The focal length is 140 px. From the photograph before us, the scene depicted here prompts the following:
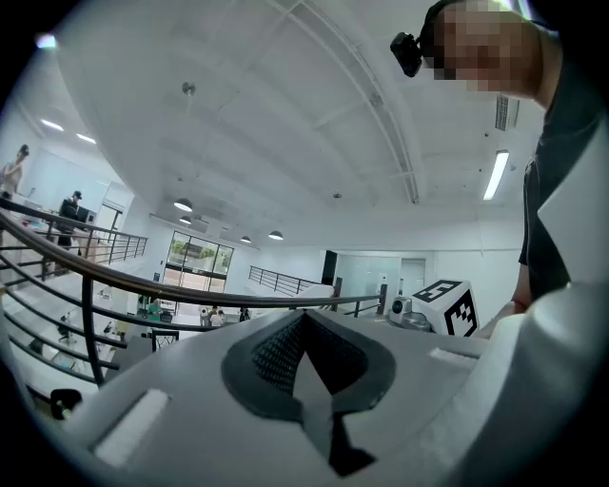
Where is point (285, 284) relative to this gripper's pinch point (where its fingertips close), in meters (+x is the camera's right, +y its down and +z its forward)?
(-0.779, 1.782, 5.721)

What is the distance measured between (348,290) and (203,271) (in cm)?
689.5

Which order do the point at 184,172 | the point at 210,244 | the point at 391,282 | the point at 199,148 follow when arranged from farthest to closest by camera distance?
the point at 210,244
the point at 391,282
the point at 184,172
the point at 199,148

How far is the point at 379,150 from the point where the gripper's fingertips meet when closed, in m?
3.140

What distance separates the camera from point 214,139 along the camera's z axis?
2544 millimetres

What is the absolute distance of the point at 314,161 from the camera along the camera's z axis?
2.991 metres

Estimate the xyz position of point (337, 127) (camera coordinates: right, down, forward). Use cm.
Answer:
(56.7, -195.4, 207.0)

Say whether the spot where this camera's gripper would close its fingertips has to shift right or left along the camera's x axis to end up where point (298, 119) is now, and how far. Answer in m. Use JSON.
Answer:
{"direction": "left", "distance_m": 0.113}

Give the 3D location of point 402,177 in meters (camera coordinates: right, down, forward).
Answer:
(2.012, -1.317, 2.492)

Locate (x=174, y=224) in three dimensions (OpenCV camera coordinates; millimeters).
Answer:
(-5997, -746, 5300)

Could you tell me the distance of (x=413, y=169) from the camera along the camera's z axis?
2.170 meters

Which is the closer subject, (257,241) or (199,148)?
(199,148)

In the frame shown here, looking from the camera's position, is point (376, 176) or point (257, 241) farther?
point (257, 241)

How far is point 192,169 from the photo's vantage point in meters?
3.495

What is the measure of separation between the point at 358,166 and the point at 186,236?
7.677 m

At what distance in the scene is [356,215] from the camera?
14.639 ft

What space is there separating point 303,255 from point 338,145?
4.427 meters

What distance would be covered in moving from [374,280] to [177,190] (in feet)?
28.789

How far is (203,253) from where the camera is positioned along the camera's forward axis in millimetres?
6193

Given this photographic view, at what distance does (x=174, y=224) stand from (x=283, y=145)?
6.241m

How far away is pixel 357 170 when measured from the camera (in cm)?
297.4

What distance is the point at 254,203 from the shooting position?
5.396 m

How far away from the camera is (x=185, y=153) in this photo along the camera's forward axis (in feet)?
9.357

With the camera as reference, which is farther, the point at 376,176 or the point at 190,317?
the point at 190,317

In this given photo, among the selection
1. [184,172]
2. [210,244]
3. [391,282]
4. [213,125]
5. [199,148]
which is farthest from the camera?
[210,244]

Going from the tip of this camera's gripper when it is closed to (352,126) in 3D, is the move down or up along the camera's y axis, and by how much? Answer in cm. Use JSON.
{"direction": "up", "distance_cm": 197.5}

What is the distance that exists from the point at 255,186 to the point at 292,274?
12.355 feet
